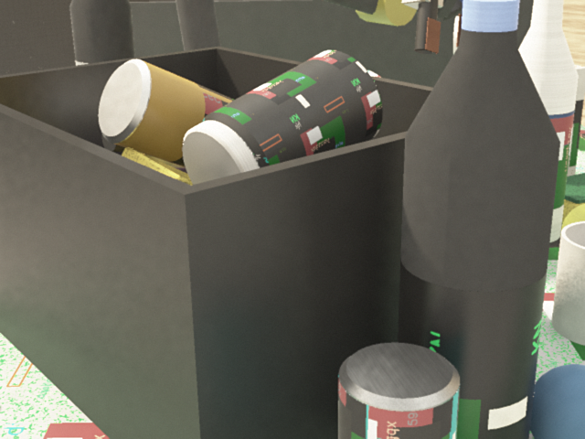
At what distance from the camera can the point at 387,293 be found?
55.0 cm

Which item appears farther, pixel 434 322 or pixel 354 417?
pixel 434 322

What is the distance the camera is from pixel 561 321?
720 mm

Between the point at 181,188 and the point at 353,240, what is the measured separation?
13.2cm

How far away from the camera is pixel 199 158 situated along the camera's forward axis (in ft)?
1.85

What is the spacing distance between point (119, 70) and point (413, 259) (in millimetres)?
284

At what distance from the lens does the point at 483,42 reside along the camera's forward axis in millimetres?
437

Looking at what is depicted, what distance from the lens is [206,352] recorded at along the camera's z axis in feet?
1.51

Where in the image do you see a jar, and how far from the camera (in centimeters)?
[287, 119], 55.5 centimeters

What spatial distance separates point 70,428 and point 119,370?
92 millimetres

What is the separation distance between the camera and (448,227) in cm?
45.0

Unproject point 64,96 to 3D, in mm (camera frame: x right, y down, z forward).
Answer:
(-219, -118, 777)

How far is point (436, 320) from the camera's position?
47.3 centimetres

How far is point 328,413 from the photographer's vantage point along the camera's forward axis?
544 millimetres

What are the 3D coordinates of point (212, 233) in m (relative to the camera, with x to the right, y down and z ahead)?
(-0.043, 0.008, 0.439)

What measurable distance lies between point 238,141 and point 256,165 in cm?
2.0

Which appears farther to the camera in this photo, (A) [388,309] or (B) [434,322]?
(A) [388,309]

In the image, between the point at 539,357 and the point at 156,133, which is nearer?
the point at 156,133
